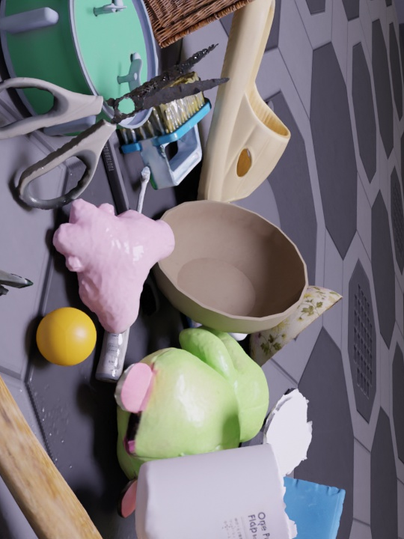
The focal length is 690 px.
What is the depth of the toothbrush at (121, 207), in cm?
59.3
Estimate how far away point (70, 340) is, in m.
0.45
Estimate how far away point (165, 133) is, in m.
0.62
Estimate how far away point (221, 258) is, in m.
0.62
